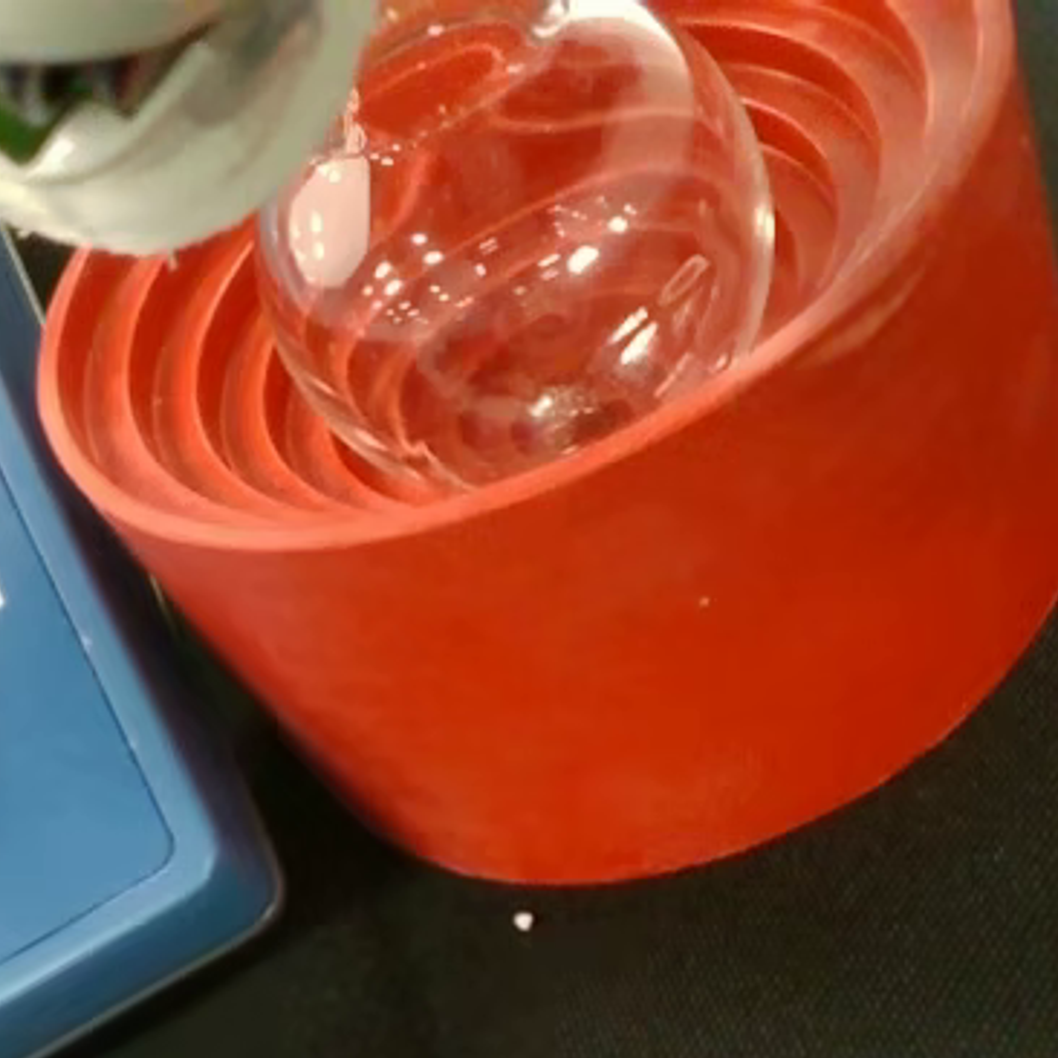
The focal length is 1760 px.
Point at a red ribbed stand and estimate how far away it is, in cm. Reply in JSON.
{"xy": [695, 579], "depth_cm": 13.9}
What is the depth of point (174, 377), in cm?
17.8
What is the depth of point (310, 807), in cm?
18.5
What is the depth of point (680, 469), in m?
0.132
